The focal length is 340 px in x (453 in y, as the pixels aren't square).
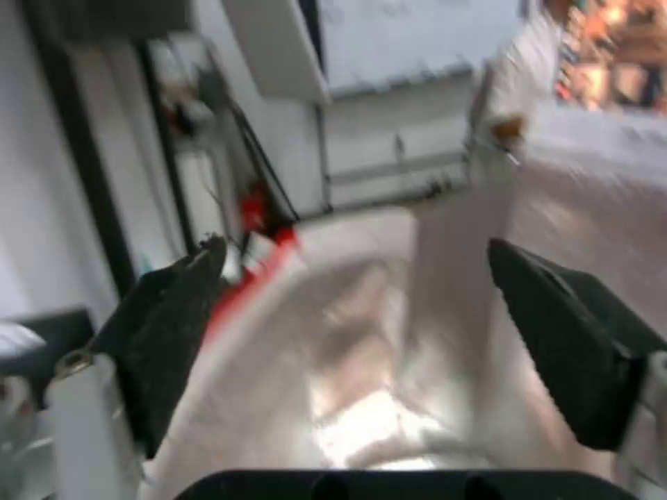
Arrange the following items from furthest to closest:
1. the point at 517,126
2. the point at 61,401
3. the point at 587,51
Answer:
the point at 517,126
the point at 587,51
the point at 61,401

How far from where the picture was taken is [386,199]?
3.022 metres

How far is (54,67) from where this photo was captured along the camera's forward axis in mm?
583

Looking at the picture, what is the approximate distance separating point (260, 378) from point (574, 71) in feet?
4.081

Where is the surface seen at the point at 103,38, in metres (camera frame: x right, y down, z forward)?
(-0.341, -0.236, 0.496)

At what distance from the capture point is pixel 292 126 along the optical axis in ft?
8.776

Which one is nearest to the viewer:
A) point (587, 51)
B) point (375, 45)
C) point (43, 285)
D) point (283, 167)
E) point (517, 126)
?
point (43, 285)

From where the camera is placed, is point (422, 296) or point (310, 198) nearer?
point (422, 296)

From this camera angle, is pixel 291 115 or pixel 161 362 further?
pixel 291 115

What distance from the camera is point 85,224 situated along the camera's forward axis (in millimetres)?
754

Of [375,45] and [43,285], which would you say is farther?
[375,45]

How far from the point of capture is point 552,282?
9.6 cm

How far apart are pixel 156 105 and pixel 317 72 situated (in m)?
0.656

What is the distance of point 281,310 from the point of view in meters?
0.243

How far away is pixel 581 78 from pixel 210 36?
222.1cm

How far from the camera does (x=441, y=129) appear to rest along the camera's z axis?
2.916 m

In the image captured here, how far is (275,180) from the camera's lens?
2655mm

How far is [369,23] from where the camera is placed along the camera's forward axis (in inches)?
92.41

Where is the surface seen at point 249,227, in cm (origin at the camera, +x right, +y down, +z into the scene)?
(-61.5, -12.5, 249.3)

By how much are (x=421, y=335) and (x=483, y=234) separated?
0.090 metres

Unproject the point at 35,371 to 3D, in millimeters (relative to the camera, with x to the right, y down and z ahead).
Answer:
(-429, 132, 482)

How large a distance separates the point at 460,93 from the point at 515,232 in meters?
2.853

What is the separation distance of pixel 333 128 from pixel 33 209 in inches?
90.23
